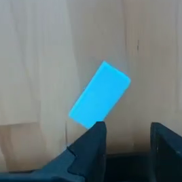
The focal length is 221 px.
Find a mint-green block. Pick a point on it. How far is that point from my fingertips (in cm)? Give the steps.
Where the fingertips would meet: at (128, 132), depth ≈ 11.0 cm
Mint-green block: at (99, 95), depth ≈ 20.8 cm
Forward = object depth − fingertip depth = 20.8 − 11.0 = 9.8 cm
Right of the fingertips ≈ -1.9 cm
Down from the fingertips ≈ -1.8 cm
Distance = √(forward² + right² + down²) = √(9.8² + (-1.9)² + (-1.8)²) = 10.1 cm
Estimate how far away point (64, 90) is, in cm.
21.1
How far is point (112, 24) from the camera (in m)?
0.193
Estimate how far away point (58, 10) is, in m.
0.188
